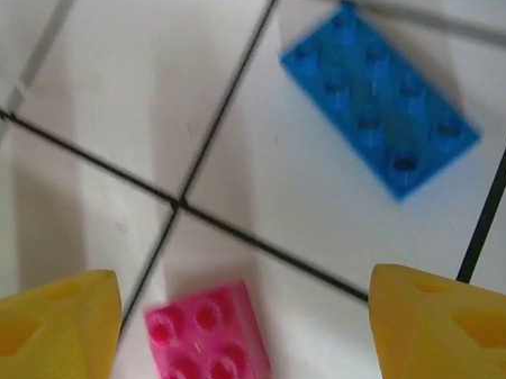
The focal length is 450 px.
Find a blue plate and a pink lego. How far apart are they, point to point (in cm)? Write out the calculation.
Blue plate: at (379, 111), depth: about 14.1 cm
Pink lego: at (207, 344), depth: about 14.0 cm
Offset across the image: about 9.2 cm
Depth offset = 14.1 - 14.0 = 0.1 cm
Distance = sqrt(offset across the image^2 + depth offset^2) = sqrt(9.2^2 + 0.1^2) = 9.2 cm
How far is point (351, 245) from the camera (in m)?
0.15
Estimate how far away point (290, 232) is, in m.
0.16
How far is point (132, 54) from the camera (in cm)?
19.8
